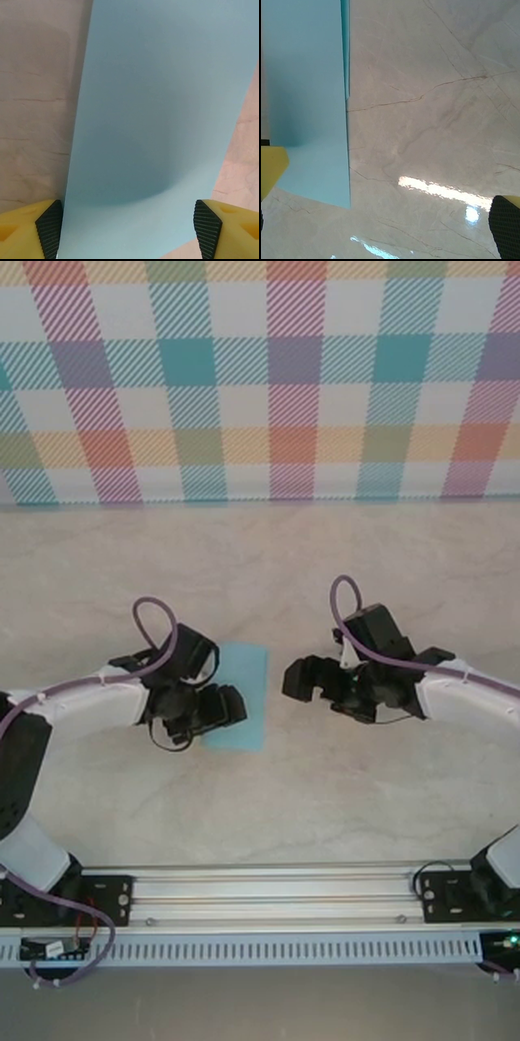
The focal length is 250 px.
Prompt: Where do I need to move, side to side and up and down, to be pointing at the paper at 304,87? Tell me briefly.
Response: Move 0.057 m left and 0.000 m up to align with the paper at 304,87.

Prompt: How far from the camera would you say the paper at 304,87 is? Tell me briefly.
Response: Roughly 0.208 m.

